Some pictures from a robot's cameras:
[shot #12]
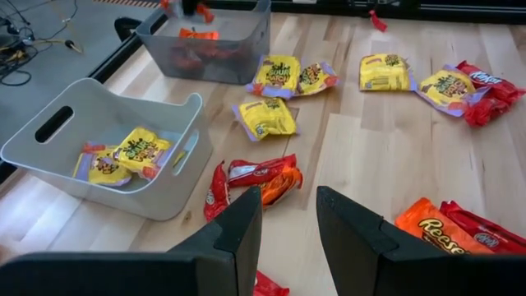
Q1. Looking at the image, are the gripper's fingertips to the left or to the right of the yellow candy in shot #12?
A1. Left

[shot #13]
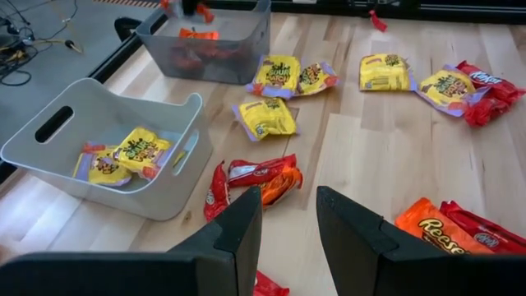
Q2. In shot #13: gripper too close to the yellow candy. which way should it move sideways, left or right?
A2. Left

